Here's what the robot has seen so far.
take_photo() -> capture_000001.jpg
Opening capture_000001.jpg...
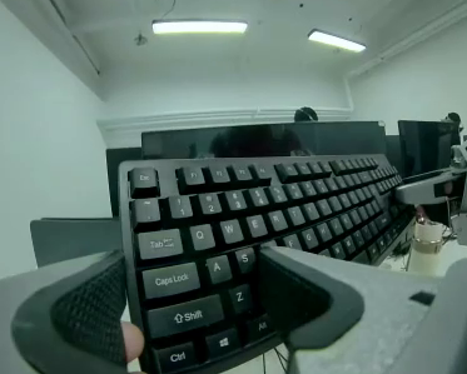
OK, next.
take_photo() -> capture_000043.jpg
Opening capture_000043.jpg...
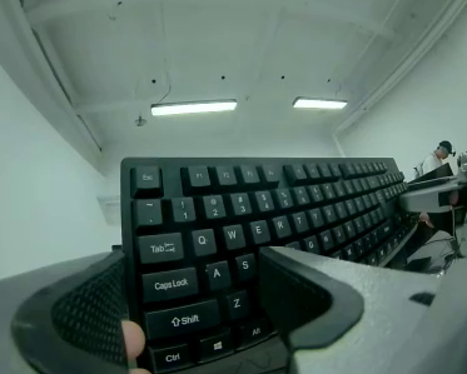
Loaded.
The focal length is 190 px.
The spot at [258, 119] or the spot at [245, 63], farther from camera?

The spot at [258, 119]

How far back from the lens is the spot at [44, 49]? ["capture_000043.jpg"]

Roughly 1.13 metres

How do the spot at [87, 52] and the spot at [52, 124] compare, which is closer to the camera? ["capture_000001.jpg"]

The spot at [52, 124]

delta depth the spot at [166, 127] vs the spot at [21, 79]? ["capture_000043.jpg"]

Roughly 2.34 metres

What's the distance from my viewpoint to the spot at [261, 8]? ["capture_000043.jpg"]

Roughly 1.73 metres

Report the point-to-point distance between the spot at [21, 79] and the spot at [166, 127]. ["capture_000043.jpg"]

Roughly 2.47 metres

